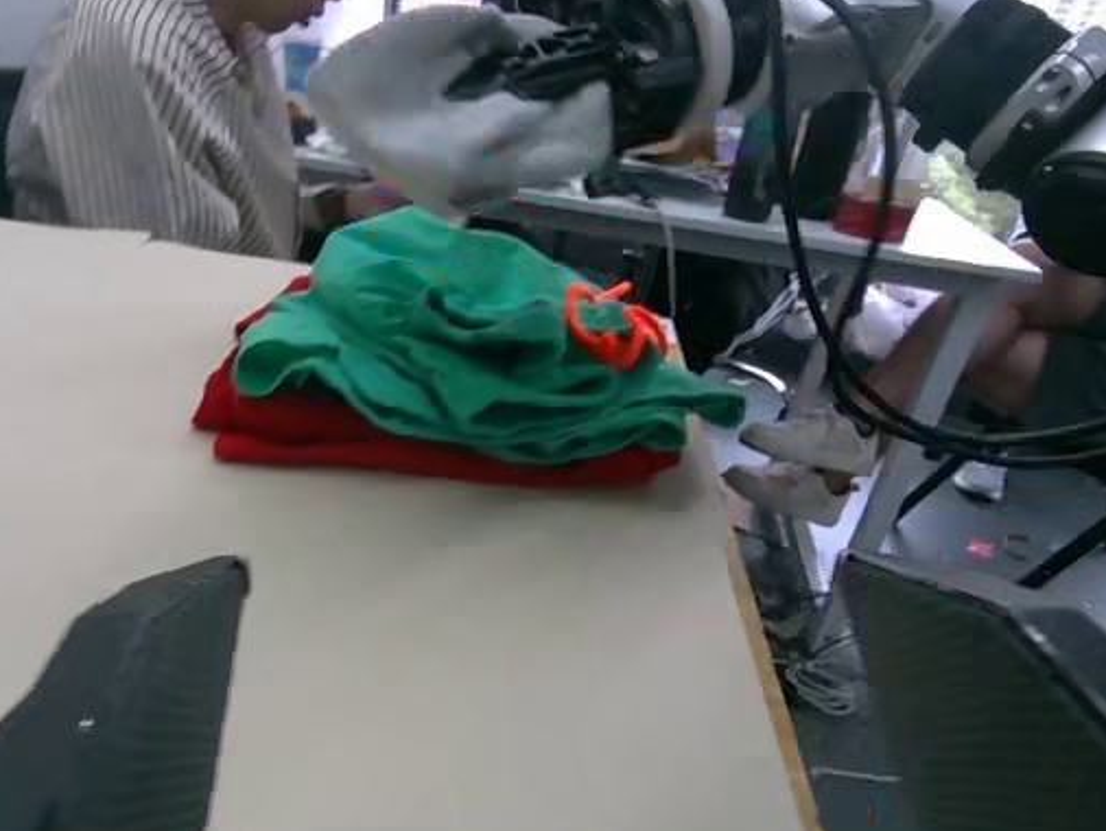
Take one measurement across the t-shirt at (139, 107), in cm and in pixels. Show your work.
Real size ≈ 30.1 cm
Endpoints: (25, 89), (288, 131)
Size in pixels = √((288 - 25)² + (131 - 89)²) = 266 px
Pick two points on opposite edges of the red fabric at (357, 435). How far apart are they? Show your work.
Real size ≈ 18.3 cm
Endpoints: (203, 400), (584, 487)
Size in pixels = √((584 - 203)² + (487 - 400)²) = 391 px
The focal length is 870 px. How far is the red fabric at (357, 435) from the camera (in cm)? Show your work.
Depth = focal length · real size / size in pixels = 870 · 18.3 / 391 = 40.7 cm
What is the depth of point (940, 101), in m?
0.356
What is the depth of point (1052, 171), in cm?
33.1
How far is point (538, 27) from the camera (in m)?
0.365
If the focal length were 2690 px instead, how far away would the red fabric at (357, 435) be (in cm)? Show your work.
Depth = focal length · real size / size in pixels = 2690 · 18.3 / 391 = 125.9 cm
